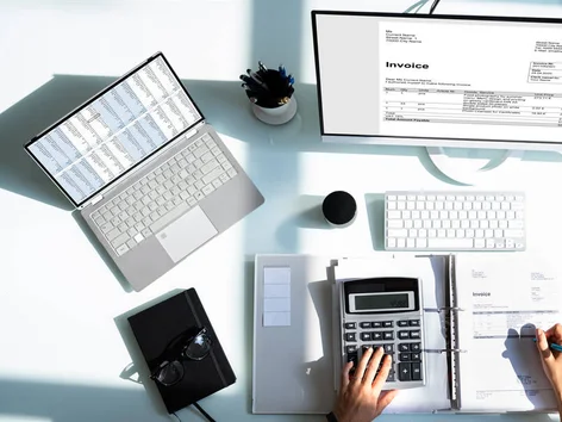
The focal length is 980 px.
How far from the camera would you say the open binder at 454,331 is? 1.86m
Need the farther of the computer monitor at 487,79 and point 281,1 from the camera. point 281,1
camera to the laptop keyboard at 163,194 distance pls 1.91m
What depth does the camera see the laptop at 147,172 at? 1.92m
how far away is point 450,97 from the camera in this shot 1.78m
